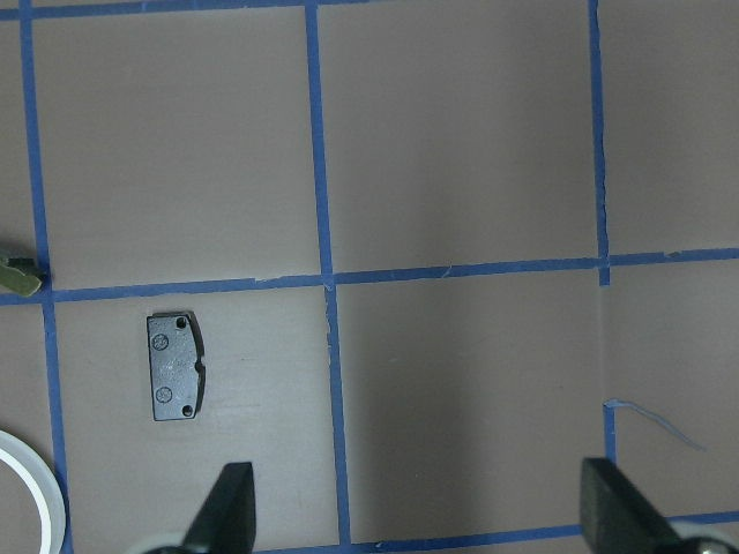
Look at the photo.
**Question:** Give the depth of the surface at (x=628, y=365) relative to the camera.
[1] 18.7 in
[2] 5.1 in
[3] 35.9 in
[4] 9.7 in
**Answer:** [1] 18.7 in

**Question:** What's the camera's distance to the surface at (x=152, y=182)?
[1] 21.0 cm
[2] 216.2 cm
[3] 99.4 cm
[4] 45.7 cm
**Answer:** [4] 45.7 cm

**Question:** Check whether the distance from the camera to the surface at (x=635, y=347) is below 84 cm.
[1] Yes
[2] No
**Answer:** [1] Yes

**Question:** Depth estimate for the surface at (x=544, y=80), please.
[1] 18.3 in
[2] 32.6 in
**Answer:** [1] 18.3 in

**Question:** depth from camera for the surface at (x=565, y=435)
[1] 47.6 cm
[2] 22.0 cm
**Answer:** [1] 47.6 cm

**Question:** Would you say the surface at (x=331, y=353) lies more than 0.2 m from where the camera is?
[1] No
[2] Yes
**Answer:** [2] Yes

